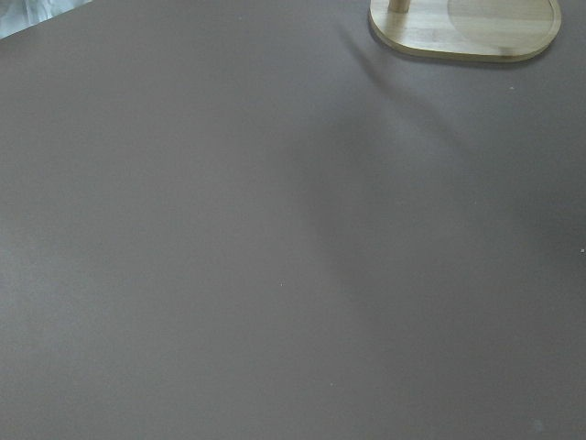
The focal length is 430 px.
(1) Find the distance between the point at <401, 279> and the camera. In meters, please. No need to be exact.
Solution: approximately 0.40 m
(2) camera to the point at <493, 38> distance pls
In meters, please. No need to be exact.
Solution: approximately 0.48 m
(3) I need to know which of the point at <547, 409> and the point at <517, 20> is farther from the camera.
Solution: the point at <517, 20>
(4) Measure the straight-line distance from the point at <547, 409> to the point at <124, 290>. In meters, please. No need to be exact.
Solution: approximately 0.39 m
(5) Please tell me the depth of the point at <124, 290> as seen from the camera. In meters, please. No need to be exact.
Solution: approximately 0.41 m
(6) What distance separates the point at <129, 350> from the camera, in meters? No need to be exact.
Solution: approximately 0.39 m
